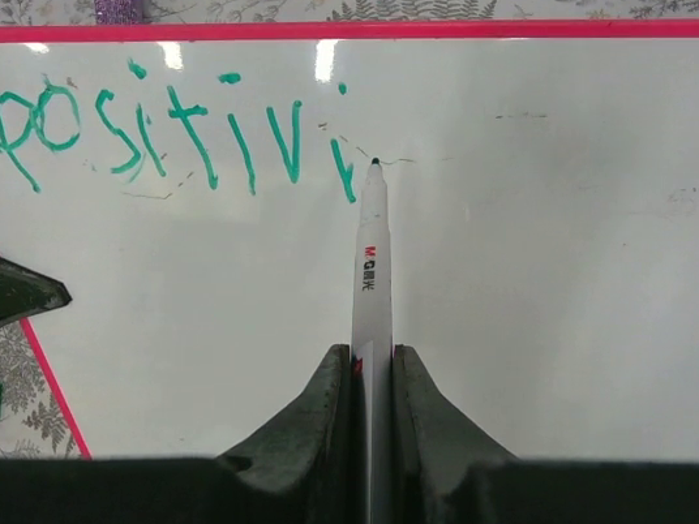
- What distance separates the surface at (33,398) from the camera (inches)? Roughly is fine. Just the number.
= 18
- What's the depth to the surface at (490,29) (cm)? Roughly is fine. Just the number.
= 22
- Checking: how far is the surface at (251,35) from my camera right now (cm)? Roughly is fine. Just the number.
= 23
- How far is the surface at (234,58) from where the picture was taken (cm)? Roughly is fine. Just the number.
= 24
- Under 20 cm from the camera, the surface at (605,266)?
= No.
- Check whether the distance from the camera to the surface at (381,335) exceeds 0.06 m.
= Yes.
